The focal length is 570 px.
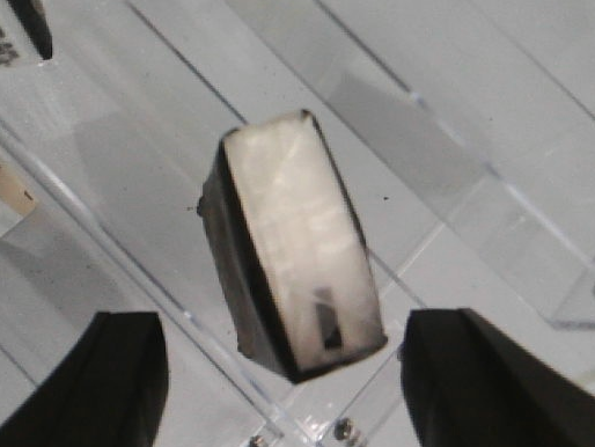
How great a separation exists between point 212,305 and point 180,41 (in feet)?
0.435

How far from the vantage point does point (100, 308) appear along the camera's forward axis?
25.2 cm

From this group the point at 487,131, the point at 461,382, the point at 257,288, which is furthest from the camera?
the point at 487,131

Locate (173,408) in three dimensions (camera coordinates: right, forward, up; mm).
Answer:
(-54, 251, -80)

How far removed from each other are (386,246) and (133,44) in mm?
161

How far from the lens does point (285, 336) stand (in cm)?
11.8

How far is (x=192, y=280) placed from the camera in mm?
263

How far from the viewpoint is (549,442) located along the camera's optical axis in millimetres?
77

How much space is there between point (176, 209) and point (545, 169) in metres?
0.205

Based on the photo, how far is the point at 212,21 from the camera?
0.289m

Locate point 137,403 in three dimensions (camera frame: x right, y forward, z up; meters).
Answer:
(-0.025, 0.091, -0.028)

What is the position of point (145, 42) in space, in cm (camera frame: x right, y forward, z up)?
(-7.6, 27.8, 9.0)

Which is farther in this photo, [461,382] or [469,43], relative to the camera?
[469,43]

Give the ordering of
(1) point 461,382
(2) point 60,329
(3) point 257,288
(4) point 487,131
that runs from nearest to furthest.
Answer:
1. (1) point 461,382
2. (3) point 257,288
3. (2) point 60,329
4. (4) point 487,131

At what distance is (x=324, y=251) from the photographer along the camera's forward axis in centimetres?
12.2

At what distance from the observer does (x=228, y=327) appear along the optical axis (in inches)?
10.38

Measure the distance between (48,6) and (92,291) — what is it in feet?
0.460

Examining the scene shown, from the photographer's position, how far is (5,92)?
0.258m

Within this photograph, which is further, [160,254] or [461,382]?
[160,254]

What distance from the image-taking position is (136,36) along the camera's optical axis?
278mm

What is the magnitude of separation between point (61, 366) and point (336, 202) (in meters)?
0.063

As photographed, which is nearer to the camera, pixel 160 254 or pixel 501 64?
pixel 160 254
